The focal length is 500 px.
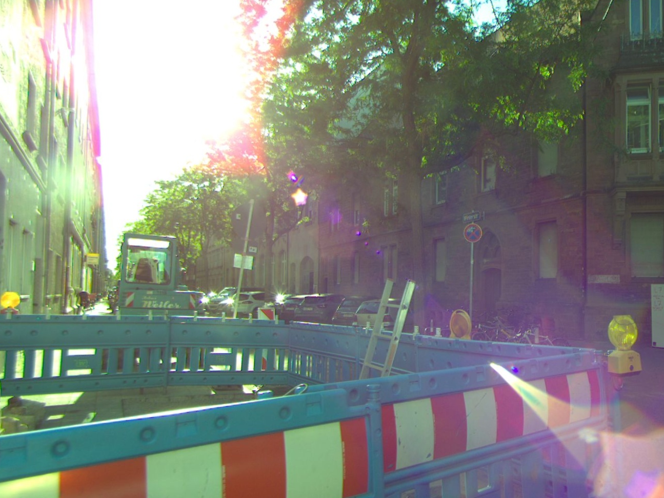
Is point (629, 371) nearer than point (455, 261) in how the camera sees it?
Yes

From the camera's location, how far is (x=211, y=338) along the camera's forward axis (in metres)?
7.92

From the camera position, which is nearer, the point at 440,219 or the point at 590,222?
the point at 590,222

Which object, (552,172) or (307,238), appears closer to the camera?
(552,172)

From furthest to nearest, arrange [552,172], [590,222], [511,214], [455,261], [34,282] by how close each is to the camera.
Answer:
[455,261]
[511,214]
[552,172]
[590,222]
[34,282]

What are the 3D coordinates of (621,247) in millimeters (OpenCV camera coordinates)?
(9107, -69, 14863)

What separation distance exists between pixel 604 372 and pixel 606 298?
631 centimetres

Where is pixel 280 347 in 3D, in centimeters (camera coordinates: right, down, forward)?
(-81, 152, 819)

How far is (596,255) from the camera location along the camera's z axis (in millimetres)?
15132

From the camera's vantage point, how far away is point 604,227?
15111 mm

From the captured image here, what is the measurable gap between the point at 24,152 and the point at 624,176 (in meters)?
15.3

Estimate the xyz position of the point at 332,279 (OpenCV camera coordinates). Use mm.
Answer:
(69, 2015, 35172)

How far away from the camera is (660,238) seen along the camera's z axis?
575 inches

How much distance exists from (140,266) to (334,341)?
223 inches

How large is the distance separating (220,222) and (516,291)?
3844cm

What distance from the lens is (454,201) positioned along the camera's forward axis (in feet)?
73.2

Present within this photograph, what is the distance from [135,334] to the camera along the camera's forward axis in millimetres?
7504

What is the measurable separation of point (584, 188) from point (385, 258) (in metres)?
13.5

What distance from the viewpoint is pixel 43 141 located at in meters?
14.6

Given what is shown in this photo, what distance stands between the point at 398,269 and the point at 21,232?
57.5 ft

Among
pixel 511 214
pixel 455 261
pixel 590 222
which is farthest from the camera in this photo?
pixel 455 261

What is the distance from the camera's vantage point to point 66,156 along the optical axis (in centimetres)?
2123

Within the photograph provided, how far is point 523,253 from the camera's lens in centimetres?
1808
